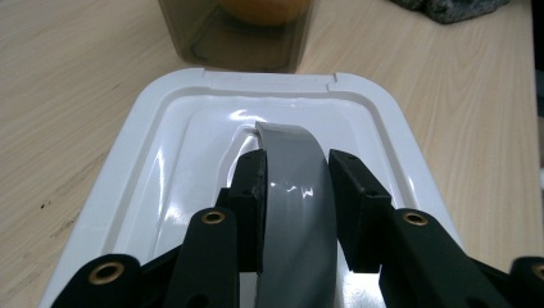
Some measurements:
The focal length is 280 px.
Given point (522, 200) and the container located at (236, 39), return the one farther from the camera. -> My answer is the container located at (236, 39).
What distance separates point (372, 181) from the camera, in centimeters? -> Point (372, 181) sits about 7.8 cm away.
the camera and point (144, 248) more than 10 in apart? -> no
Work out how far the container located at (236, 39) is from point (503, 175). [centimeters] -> 23.8 cm
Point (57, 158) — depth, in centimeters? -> 20.1 cm.
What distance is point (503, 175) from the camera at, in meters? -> About 0.207 m.
